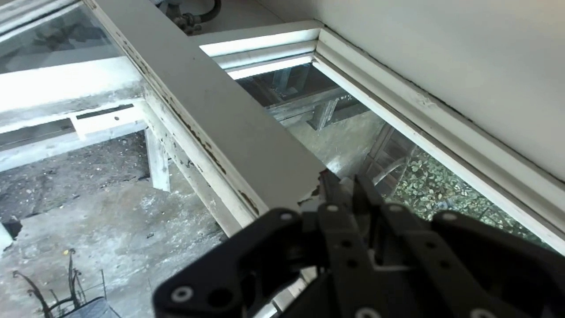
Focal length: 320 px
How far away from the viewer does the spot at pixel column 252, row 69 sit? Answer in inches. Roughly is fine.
28 inches or so.
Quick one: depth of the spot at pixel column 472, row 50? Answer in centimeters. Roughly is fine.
Around 55 centimeters.
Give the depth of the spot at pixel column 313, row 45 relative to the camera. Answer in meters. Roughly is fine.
About 0.81 meters from the camera.
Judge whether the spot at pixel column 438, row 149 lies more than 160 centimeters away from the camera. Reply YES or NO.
NO
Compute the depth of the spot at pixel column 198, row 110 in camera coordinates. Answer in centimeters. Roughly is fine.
It's about 24 centimeters away.
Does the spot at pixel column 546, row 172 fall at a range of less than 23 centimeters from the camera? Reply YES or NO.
NO
